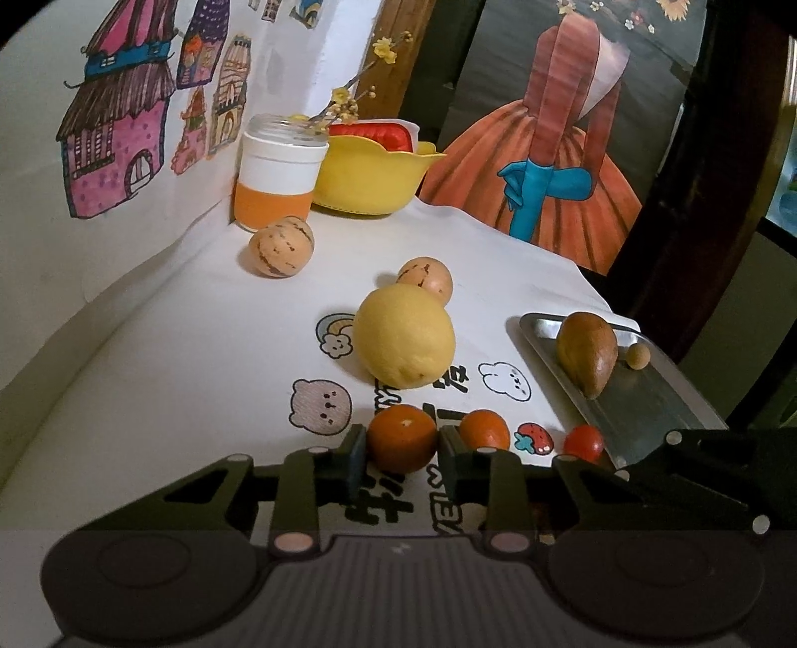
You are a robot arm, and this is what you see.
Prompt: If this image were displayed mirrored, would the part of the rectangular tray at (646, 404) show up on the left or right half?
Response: Left

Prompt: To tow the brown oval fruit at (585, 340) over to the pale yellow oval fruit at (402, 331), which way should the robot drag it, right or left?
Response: Left

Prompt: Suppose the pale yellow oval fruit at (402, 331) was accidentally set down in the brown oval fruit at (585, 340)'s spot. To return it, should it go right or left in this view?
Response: Left

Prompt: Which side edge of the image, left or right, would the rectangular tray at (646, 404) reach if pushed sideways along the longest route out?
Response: Left

